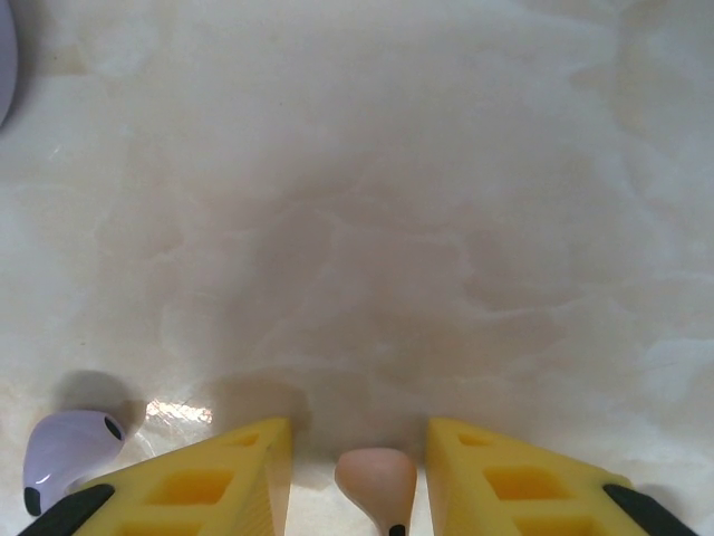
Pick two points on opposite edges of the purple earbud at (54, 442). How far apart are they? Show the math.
True size ≈ 1.4 cm
Edge pixels: (39, 422), (81, 478)
Size in pixels = √((81 - 39)² + (478 - 422)²) = 70 px
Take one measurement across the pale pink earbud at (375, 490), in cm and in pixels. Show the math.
True size ≈ 1.6 cm
Edge pixels: (338, 485), (414, 496)
Size in pixels = √((414 - 338)² + (496 - 485)²) = 77 px
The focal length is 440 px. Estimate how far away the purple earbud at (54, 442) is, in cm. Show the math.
Depth = focal length · true size / size in pixels = 440 · 1.4 / 70 = 8.8 cm
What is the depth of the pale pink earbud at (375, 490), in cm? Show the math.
Depth = focal length · true size / size in pixels = 440 · 1.6 / 77 = 9.1 cm
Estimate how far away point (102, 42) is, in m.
0.08
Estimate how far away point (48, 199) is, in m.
0.08
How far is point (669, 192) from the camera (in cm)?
8.2
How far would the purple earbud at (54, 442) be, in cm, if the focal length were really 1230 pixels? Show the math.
Depth = focal length · true size / size in pixels = 1230 · 1.4 / 70 = 24.6 cm
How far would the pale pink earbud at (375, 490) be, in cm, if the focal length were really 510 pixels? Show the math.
Depth = focal length · true size / size in pixels = 510 · 1.6 / 77 = 10.6 cm
